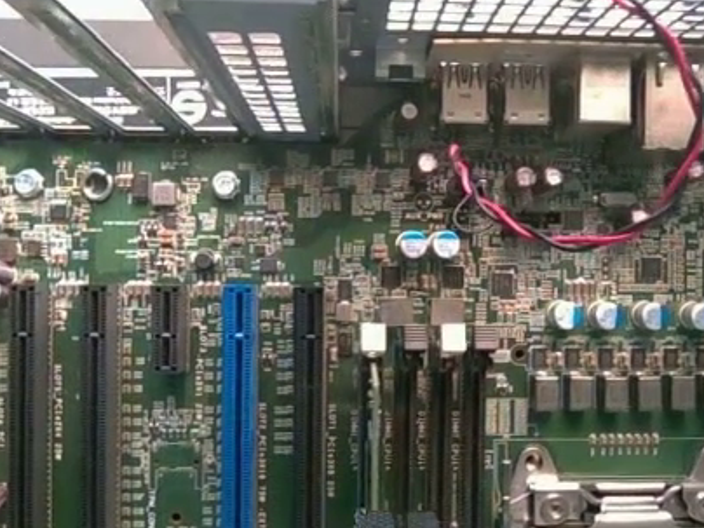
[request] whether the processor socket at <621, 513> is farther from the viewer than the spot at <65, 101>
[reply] yes
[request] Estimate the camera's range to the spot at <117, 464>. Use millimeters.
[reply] 206mm or so.
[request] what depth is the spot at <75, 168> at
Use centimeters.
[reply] Estimated at 20.8cm.
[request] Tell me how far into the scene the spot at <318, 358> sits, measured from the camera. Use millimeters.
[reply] Around 202mm.
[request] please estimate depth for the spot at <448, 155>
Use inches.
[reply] I'd say 8.2in.
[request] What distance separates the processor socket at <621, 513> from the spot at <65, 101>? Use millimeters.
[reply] Best guess: 192mm.
